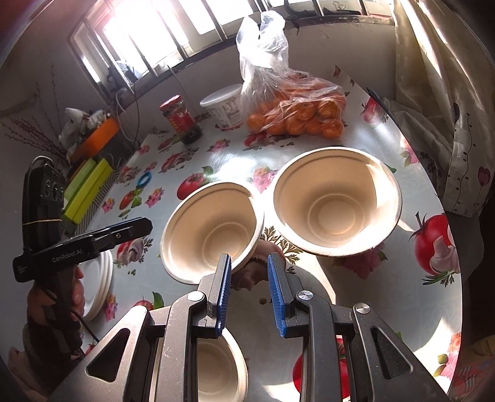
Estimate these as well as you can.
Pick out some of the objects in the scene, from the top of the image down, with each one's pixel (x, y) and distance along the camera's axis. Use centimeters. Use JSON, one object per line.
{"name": "clear plastic bag", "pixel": [277, 99], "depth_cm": 31.4}
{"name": "white plastic tub", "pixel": [223, 104], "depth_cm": 38.9}
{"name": "red-lidded glass jar", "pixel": [174, 109], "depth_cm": 41.4}
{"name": "orange container", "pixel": [99, 138], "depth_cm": 54.9}
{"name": "blue ring", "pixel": [145, 179], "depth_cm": 47.1}
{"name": "beige paper bowl", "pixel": [332, 201], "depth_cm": 20.8}
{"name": "beige paper bowl", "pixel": [218, 218], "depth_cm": 25.3}
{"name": "white plate", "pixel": [107, 264], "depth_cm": 28.6}

